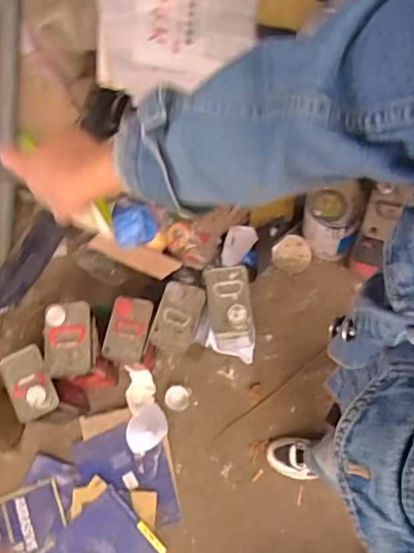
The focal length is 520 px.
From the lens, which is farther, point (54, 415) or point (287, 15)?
point (54, 415)

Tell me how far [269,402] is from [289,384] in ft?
0.25

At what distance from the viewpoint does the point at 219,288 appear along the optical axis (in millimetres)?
1288

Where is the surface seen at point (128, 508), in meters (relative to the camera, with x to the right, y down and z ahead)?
(-0.208, 0.614, 1.361)

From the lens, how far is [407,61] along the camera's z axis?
284mm

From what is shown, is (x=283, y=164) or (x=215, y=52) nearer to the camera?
(x=283, y=164)

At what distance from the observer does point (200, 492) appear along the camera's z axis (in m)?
1.36

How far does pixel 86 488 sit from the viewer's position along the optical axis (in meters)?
1.36

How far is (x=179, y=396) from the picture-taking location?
1427mm

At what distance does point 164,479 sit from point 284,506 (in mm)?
326

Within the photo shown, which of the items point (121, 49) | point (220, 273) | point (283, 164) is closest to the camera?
point (283, 164)

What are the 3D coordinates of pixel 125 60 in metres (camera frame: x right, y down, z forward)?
(-0.160, -0.424, 1.074)

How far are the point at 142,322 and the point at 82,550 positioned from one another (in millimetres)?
611

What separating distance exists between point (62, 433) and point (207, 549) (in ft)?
1.65

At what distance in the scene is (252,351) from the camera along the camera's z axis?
1.47 m

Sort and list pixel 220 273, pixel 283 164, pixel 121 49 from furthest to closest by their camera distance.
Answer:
pixel 220 273, pixel 121 49, pixel 283 164

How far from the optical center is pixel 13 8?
48.60 inches

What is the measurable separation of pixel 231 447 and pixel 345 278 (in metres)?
0.58

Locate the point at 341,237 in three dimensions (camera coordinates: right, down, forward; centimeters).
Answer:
(36.3, -10.2, 140.1)

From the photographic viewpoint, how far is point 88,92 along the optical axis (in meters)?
1.41

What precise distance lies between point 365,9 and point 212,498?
1279 mm

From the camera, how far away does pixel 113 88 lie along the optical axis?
1098 millimetres

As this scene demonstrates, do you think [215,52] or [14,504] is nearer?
[215,52]
